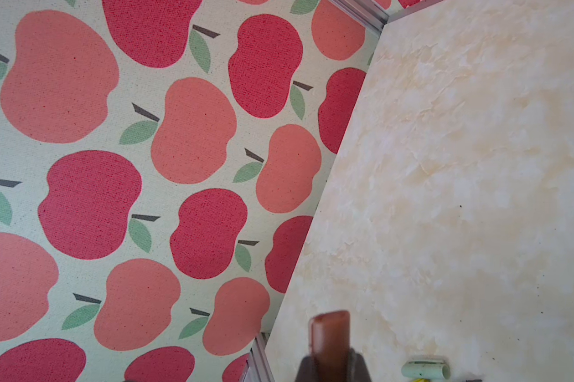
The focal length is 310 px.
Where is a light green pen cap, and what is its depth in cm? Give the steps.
Position in the image: (431, 370)
Opposite edges: (401, 369), (449, 369)
Span in the image = 449 - 401 = 48 px
Physical span ≈ 5.4 cm
Depth = focal length × physical span / span in the image = 310 × 5.4 / 48 = 34.9 cm
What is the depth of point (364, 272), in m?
0.47
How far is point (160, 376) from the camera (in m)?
0.66
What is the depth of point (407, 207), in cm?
42.8
